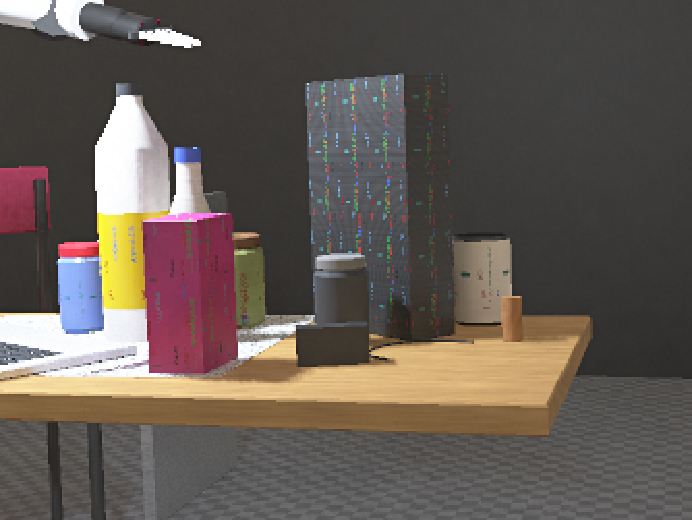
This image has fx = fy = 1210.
The bottle at x=125, y=206 closer than 0.6 metres to the lens?
No
What's the camera's distance to the jar at x=340, y=289?
1.4 metres
what depth is the block at x=332, y=344 at
1.3 metres
Is the box at x=386, y=193 at less than 1 metre from the camera?
No
i need the depth for the point at x=44, y=282
2.8 metres
Between the point at x=347, y=243 and the point at x=349, y=371, what's closest to the camera?
The point at x=349, y=371
What's the range from the camera to the point at x=127, y=289?
1.5 metres
I want to know how far the point at x=394, y=264 is from the camera.
1.4 metres
